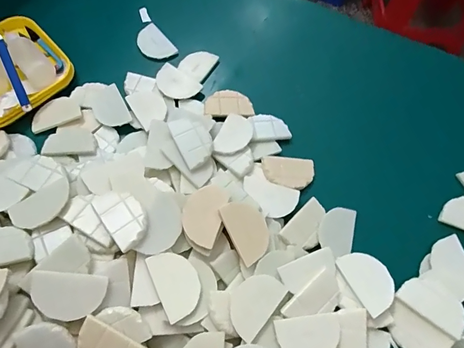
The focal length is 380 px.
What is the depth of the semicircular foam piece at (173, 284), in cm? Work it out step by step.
Endpoints: (161, 253), (186, 316)
Physical span ≈ 7.0 cm
Span in the image = √((186 − 161)² + (316 − 253)²) = 68 px
Distance from the camera = focal length × physical span ÷ span in the image = 380 × 7.0 ÷ 68 = 39.1 cm
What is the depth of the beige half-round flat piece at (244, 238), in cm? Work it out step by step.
Endpoints: (228, 202), (257, 261)
Physical span ≈ 7.2 cm
Span in the image = √((257 − 228)² + (261 − 202)²) = 66 px
Distance from the camera = focal length × physical span ÷ span in the image = 380 × 7.2 ÷ 66 = 41.5 cm
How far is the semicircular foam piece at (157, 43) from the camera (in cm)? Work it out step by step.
Endpoints: (141, 29), (167, 58)
Physical span ≈ 6.0 cm
Span in the image = √((167 − 141)² + (58 − 29)²) = 39 px
Distance from the camera = focal length × physical span ÷ span in the image = 380 × 6.0 ÷ 39 = 58.5 cm
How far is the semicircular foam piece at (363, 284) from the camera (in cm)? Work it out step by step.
Endpoints: (350, 253), (387, 309)
Physical span ≈ 7.4 cm
Span in the image = √((387 − 350)² + (309 − 253)²) = 67 px
Distance from the camera = focal length × physical span ÷ span in the image = 380 × 7.4 ÷ 67 = 42.0 cm
